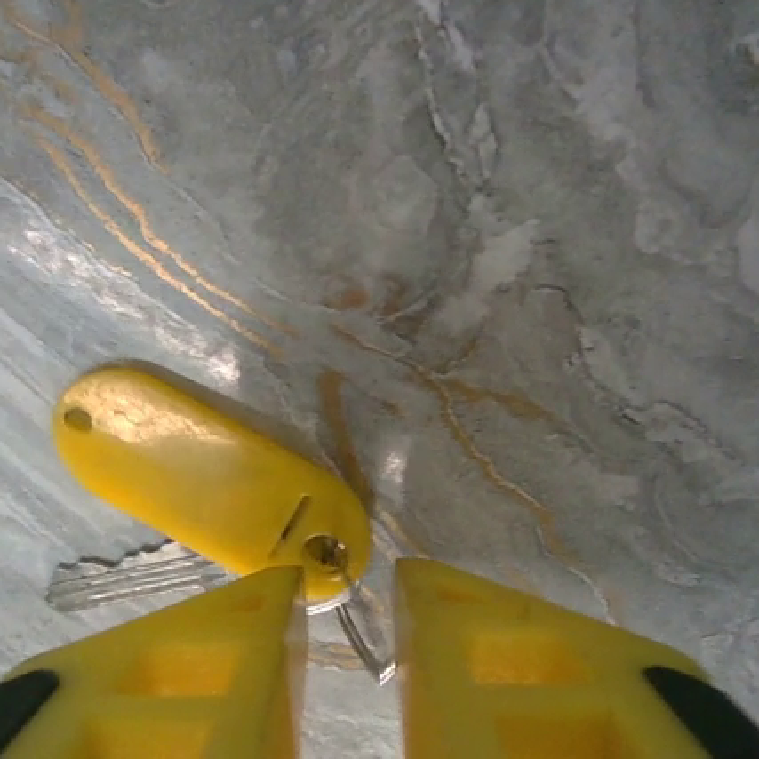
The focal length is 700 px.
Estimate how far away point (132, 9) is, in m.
0.077
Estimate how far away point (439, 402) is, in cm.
9.2
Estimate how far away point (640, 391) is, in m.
0.087
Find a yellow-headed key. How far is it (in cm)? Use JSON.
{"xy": [160, 455], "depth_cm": 9.8}
